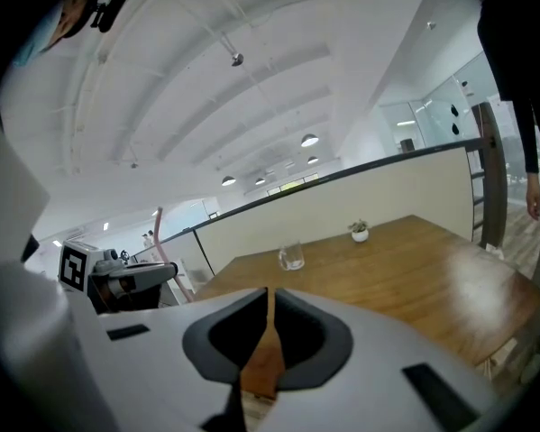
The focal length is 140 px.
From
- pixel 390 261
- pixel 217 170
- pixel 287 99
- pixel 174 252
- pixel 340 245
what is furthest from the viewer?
pixel 217 170

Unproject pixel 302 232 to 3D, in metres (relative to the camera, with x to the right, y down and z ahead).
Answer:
(0.162, 0.081, 0.663)

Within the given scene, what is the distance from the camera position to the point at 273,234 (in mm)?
723

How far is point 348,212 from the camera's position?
570 mm

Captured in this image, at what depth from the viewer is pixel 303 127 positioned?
4.461m

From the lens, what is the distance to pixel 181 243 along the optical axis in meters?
1.037

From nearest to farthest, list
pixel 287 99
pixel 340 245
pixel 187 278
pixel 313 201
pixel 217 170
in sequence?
pixel 340 245, pixel 313 201, pixel 187 278, pixel 287 99, pixel 217 170

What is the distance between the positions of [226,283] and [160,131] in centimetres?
427.3

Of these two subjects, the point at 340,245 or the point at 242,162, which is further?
the point at 242,162

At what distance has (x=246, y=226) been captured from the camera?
30.43 inches

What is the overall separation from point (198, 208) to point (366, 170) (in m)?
7.057

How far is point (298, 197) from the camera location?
64.2 centimetres

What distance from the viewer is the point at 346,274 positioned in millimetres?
327

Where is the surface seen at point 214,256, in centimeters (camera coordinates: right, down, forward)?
(-40.3, 29.0, 91.5)

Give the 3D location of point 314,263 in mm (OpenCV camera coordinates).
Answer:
(157, 170, 452)

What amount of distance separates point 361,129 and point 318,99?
1625 millimetres

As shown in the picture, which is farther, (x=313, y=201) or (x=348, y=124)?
(x=348, y=124)

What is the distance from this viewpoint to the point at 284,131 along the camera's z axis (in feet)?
14.527

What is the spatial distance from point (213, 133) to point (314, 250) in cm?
438.8

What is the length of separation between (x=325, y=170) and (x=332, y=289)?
6.863 meters

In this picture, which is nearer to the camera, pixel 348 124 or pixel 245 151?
pixel 348 124

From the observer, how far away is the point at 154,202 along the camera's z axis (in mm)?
4225

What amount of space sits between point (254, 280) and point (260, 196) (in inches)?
277.30
